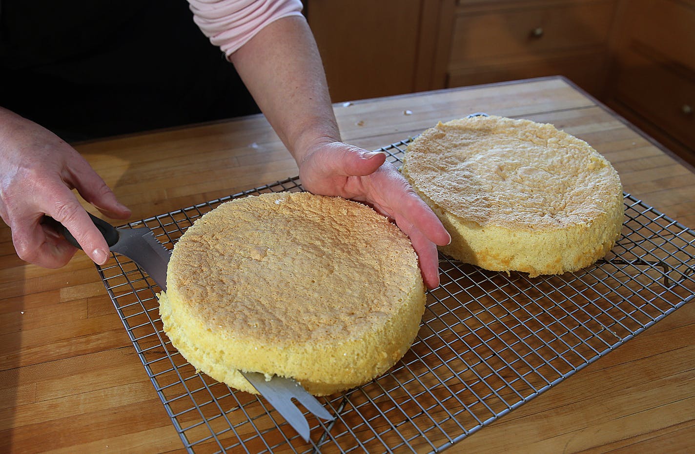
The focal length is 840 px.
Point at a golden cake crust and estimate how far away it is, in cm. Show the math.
Position in the image: (293, 292)
Edge pixels: (162, 294), (422, 294)
Size in pixels = 422 - 162 = 260 px
Real size ~ 22.5 cm
Distance from the camera = focal length * real size / size in pixels = 840 * 22.5 / 260 = 72.7 cm
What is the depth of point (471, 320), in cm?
78.4
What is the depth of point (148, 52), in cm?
103.9
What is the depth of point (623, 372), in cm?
74.7
